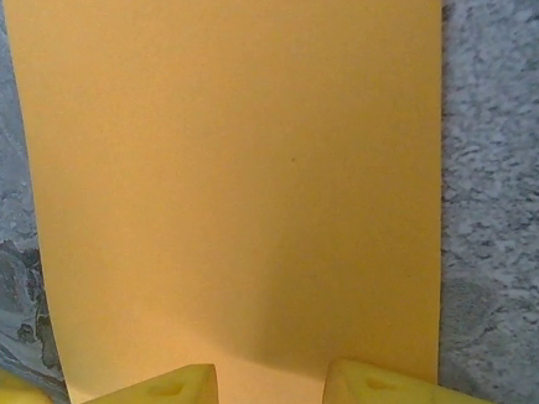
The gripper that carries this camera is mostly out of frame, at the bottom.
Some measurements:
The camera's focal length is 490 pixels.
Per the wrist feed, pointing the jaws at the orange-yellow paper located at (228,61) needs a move up.
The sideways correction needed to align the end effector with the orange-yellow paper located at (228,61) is 0.4 in to the left.
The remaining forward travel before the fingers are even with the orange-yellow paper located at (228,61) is 0.8 in.
